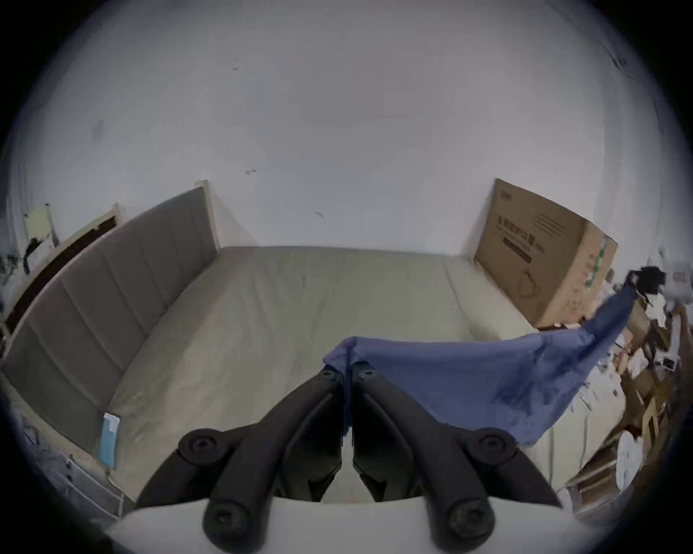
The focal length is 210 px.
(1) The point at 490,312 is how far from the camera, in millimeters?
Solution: 695
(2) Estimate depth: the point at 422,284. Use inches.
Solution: 32.6
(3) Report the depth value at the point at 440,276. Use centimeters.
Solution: 89.8
